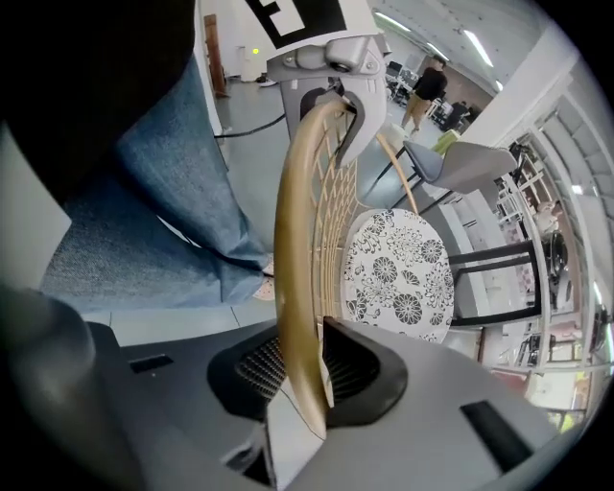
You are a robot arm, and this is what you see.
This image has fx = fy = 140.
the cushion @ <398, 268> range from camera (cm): 36.6
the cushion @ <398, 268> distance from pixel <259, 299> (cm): 67.8
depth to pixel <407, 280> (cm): 35.7
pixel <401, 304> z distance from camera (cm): 32.4
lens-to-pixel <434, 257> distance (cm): 38.4
